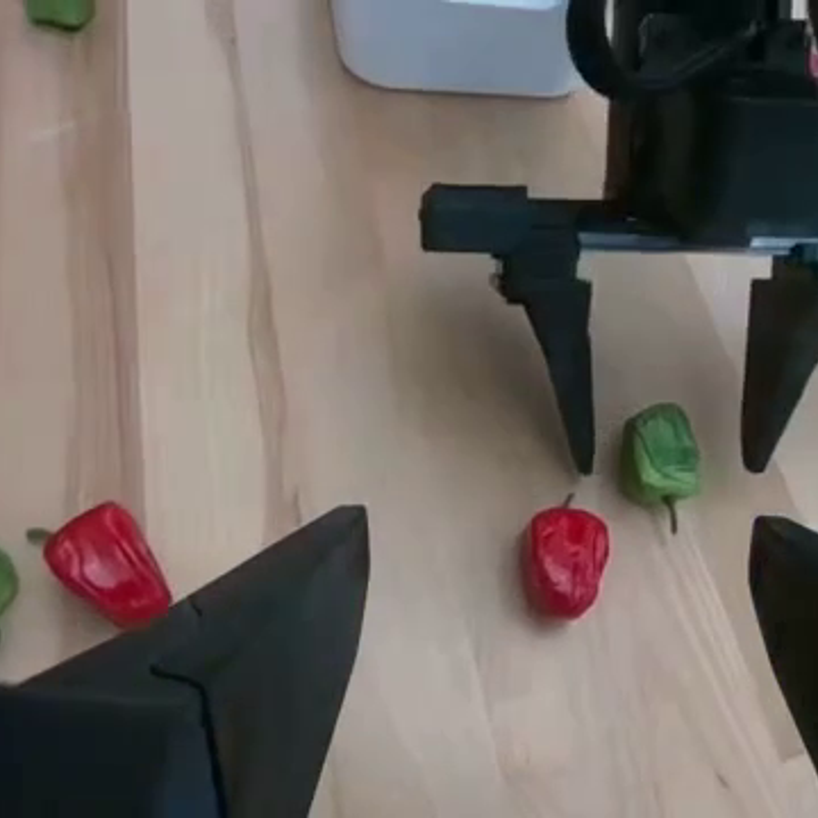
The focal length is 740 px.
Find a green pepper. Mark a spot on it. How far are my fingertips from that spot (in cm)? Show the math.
Where the fingertips would meet: pixel (569, 539), depth: about 10.9 cm
Green pepper: pixel (660, 457), depth: about 26.1 cm
Ahead = object depth - fingertip depth = 26.1 - 10.9 = 15.2 cm
Right of the fingertips: about 4.7 cm
Down from the fingertips: about -0.3 cm
Distance = sqrt(ahead^2 + right^2 + down^2) = sqrt(15.2^2 + 4.7^2 + (-0.3)^2) = 15.9 cm
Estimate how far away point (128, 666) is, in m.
0.06
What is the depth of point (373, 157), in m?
0.33
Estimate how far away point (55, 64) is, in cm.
31.2
